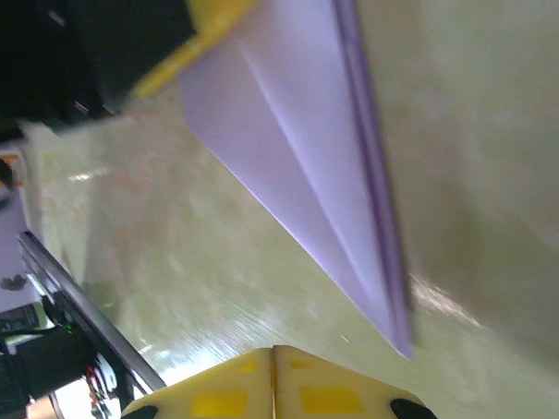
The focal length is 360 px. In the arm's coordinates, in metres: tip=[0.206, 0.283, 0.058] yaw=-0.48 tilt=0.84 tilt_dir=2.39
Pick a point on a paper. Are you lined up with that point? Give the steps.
Paper: pixel (278, 101)
Where the gripper would land if lowered vertically: (371, 304)
Error right in the image ≈ -0.040 m
Error up in the image ≈ 0.069 m
Image right, in the arm's axes = (cos(yaw), sin(yaw)) = (cos(-0.48), sin(-0.48)) = (0.887, -0.462)
Image up, in the arm's axes = (-sin(yaw), cos(yaw)) = (0.462, 0.887)
Move = error right × image right + error up × image up = -0.040 × (0.887, -0.462) + 0.069 × (0.462, 0.887) = (-0.004, 0.080) m
Goal = tip + move = (0.206, 0.283) + (-0.004, 0.080) = (0.202, 0.363) m
Distance to move = √((-0.004)² + 0.080²) = 0.080 m
Lined up (within 0.02 m)? 0.080 ≥ 0.02, so no
